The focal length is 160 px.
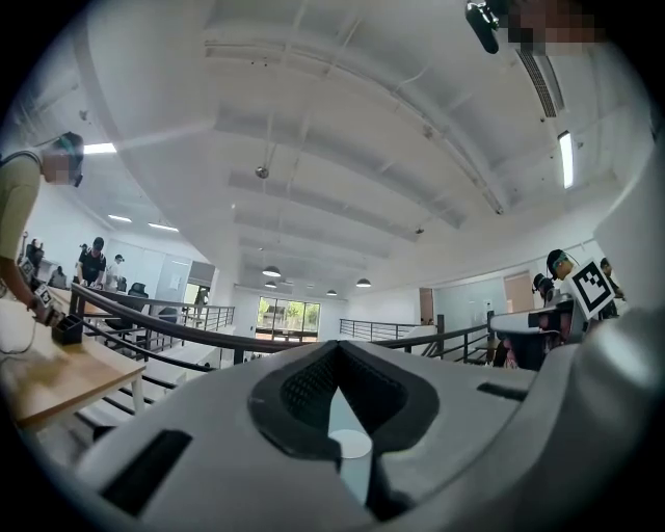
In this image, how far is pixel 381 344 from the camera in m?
1.218

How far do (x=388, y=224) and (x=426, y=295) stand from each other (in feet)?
11.074

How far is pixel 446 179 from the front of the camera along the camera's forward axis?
98.50 inches

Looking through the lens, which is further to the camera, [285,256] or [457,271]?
[285,256]

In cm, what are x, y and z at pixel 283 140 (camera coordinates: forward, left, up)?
(200.3, 80.8, 192.9)

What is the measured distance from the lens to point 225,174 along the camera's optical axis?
2.745 metres

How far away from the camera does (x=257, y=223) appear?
4.492m

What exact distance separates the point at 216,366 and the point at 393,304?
8391 mm

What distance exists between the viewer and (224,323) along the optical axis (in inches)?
217.23

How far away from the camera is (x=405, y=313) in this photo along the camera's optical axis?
5.238m

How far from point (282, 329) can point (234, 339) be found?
7096 millimetres

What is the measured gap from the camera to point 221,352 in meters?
5.873

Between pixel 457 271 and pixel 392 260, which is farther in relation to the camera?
pixel 392 260

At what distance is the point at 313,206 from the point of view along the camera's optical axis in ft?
11.829

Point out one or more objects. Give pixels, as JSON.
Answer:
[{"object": "plate", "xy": [352, 444]}]

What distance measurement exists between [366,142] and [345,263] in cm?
485.0

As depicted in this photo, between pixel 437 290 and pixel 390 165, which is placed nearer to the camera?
pixel 390 165

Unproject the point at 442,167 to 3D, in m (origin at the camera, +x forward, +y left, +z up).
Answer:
(2.280, -1.955, 1.779)
